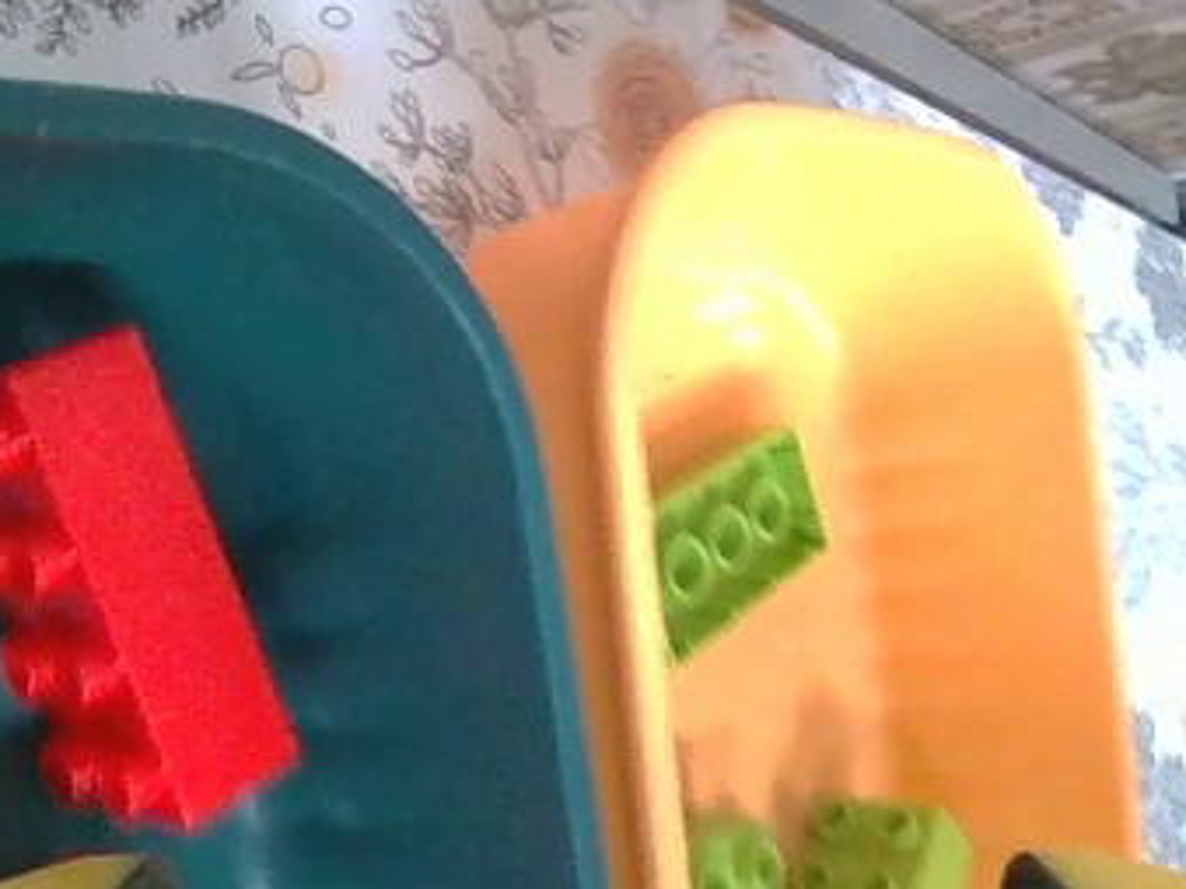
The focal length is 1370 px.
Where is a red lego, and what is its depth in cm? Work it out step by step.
Pixel: (89, 540)
Opposite edges: (14, 369), (196, 824)
Size in pixels = sqrt((196 - 14)**2 + (824 - 369)**2) = 490 px
Physical size ~ 6.3 cm
Distance from the camera = focal length * physical size / size in pixels = 1370 * 6.3 / 490 = 17.6 cm
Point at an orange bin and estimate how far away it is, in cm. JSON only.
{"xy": [844, 278], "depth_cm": 32.3}
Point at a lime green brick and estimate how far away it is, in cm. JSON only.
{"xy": [890, 862], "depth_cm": 30.8}
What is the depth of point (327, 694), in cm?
20.8
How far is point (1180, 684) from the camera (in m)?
0.506
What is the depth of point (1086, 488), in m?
0.309
